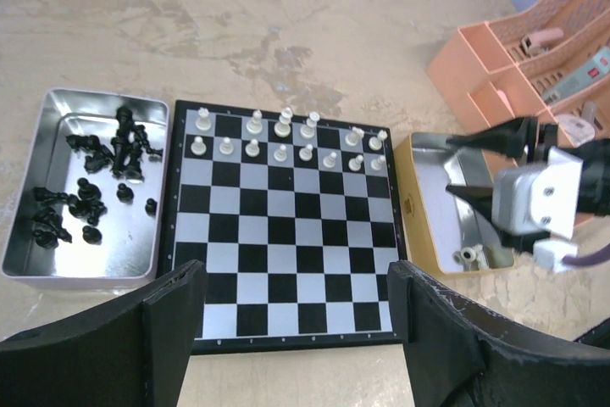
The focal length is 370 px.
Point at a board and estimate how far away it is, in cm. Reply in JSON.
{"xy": [289, 224], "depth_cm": 41.3}
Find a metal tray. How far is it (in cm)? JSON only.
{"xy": [113, 264], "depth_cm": 35.8}
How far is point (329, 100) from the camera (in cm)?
51.7
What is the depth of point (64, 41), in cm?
42.8
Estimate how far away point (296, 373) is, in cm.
37.4
